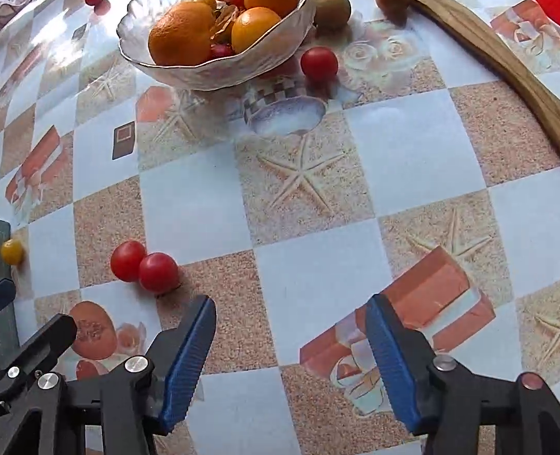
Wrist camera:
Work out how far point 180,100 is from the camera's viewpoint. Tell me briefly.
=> 19.0 cm from the camera.
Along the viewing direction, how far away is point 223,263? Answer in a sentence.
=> It's 16.9 cm away.
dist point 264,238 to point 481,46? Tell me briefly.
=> roughly 17.6 cm
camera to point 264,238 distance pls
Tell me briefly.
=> Somewhere near 16.6 cm.
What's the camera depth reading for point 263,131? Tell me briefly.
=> Looks like 17.5 cm.
